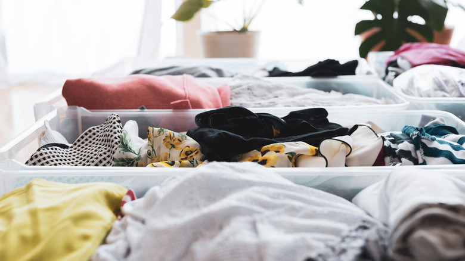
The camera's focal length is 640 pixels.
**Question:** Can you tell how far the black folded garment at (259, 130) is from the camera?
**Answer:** Maybe 39.1 inches.

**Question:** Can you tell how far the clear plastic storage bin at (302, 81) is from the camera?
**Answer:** Maybe 53.1 inches.

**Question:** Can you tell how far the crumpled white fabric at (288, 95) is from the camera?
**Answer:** Maybe 49.3 inches.

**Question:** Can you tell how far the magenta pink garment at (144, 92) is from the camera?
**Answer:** Maybe 45.0 inches.

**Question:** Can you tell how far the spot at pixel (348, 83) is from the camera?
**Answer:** Maybe 52.6 inches.

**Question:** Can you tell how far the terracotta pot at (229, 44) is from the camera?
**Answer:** Maybe 71.3 inches.

